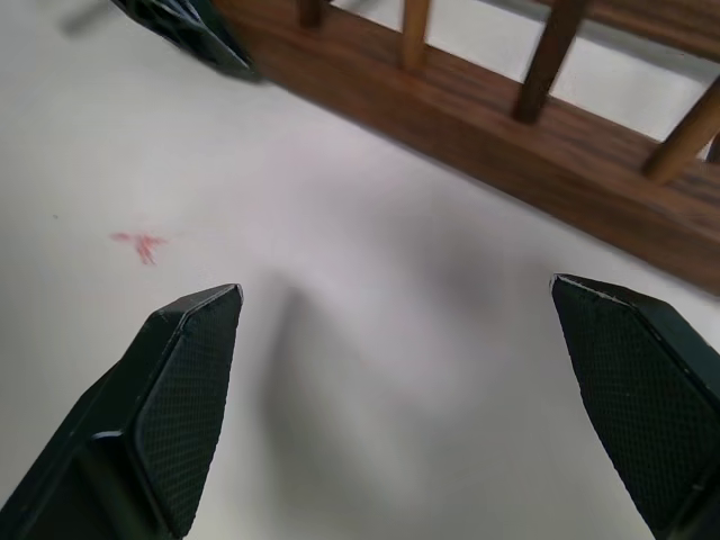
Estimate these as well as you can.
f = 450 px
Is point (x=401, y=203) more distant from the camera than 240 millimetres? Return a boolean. false
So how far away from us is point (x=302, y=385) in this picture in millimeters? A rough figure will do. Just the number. 118
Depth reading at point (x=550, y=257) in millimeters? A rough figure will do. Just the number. 132
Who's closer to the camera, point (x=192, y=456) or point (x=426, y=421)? point (x=192, y=456)
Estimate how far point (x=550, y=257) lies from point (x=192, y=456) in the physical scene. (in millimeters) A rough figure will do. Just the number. 109
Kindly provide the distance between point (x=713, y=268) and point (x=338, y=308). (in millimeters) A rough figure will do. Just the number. 102
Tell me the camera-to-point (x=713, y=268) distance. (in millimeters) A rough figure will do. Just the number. 118
